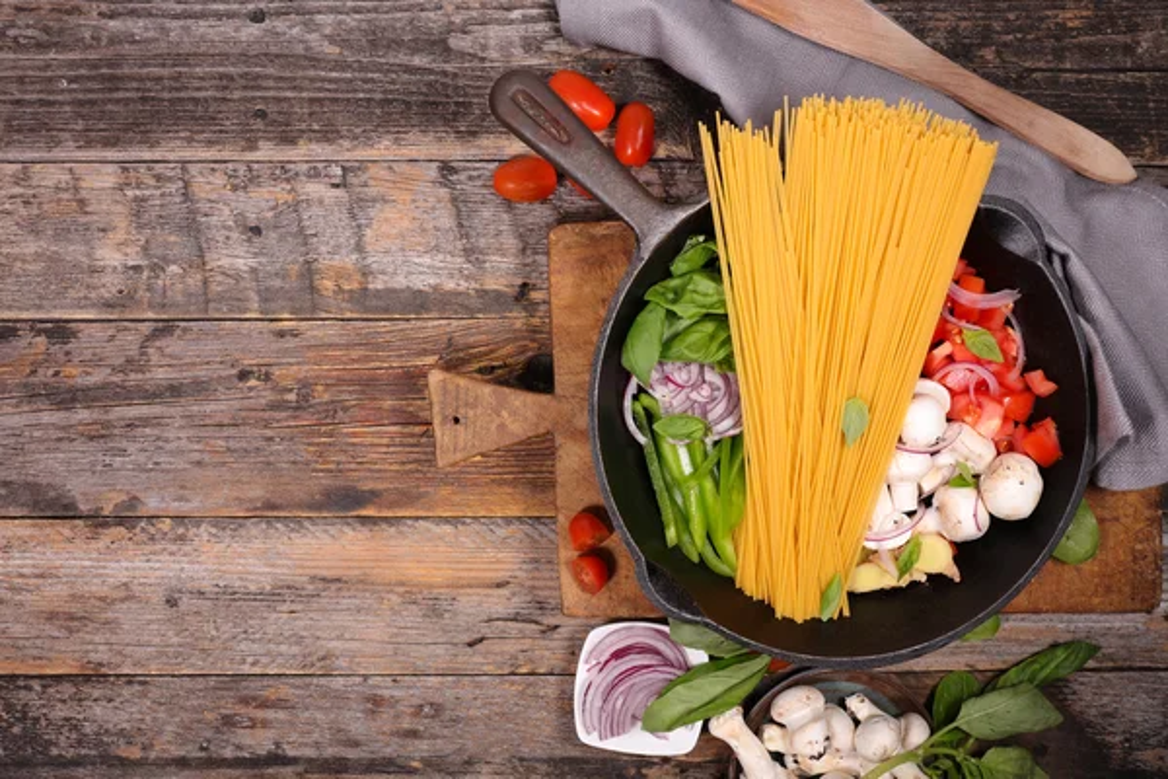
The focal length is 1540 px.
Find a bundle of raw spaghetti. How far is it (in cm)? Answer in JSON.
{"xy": [830, 316], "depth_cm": 74.9}
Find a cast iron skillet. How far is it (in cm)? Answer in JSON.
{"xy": [625, 464], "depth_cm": 79.6}
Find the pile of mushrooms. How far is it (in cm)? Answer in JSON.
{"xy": [937, 497], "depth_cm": 80.4}
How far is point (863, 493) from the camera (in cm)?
76.6
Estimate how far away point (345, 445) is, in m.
0.919
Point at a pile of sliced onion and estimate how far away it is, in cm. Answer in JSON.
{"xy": [627, 678], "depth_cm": 88.6}
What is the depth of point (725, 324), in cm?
78.0
